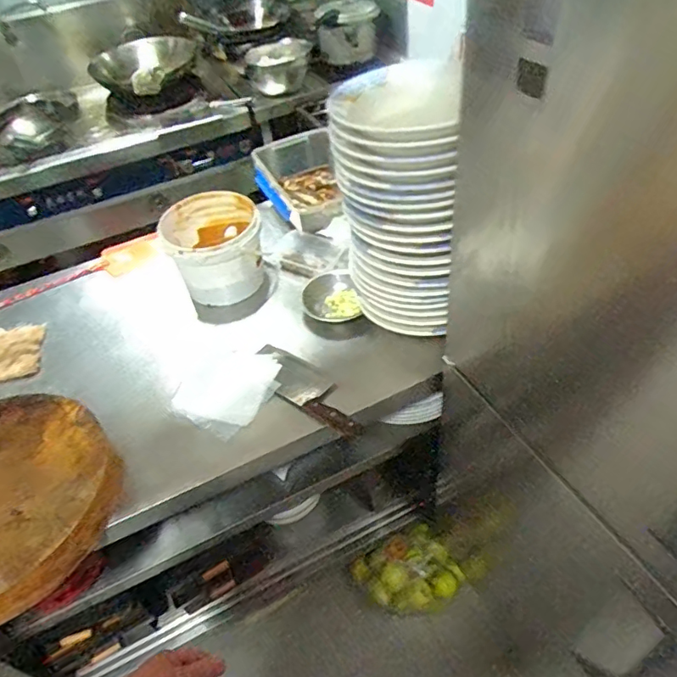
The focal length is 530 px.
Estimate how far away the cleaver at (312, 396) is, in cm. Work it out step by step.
Edges: (257, 352), (361, 432)
True size ≈ 26.2 cm
Size in the image = √((361 − 257)² + (432 − 352)²) = 131 px
Depth = focal length × true size / size in the image = 530 × 26.2 / 131 = 106.0 cm
